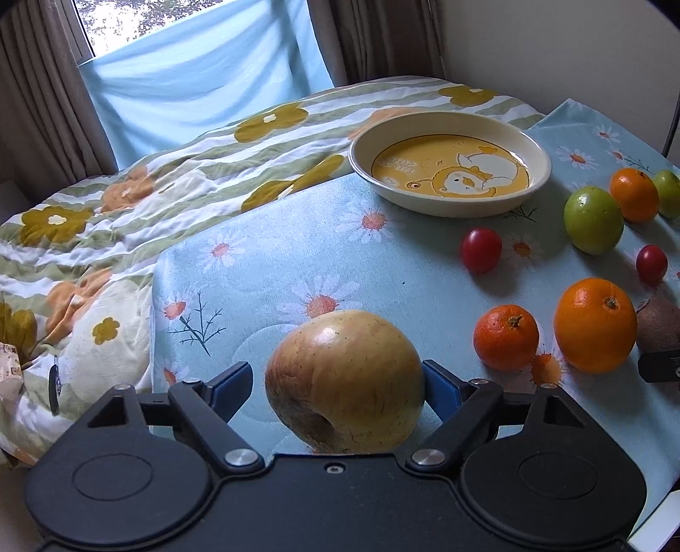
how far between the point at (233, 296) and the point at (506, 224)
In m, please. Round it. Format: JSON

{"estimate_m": 0.23}

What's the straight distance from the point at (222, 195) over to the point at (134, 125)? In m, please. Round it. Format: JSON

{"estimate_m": 0.95}

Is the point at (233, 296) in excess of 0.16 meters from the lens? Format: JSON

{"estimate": true}

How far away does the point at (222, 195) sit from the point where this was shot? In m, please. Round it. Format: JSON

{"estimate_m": 0.74}

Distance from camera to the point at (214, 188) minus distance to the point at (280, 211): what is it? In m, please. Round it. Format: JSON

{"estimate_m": 0.47}

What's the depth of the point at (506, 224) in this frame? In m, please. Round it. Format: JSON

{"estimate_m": 0.23}

